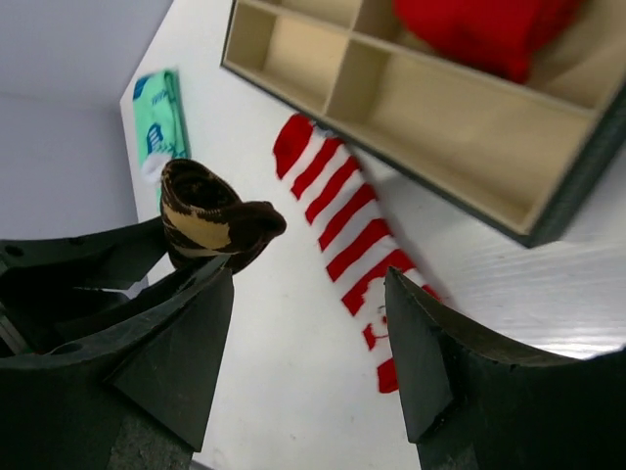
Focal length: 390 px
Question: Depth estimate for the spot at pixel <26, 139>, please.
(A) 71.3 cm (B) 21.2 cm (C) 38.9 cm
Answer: (A) 71.3 cm

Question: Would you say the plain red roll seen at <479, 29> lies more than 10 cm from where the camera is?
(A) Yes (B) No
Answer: (A) Yes

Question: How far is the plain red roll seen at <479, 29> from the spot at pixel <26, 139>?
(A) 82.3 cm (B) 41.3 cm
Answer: (A) 82.3 cm

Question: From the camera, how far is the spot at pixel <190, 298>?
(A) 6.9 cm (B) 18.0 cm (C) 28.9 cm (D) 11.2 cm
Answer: (D) 11.2 cm

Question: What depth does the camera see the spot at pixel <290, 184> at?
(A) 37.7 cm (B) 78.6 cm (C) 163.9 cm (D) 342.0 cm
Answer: (A) 37.7 cm

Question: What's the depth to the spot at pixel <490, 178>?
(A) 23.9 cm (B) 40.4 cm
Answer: (A) 23.9 cm

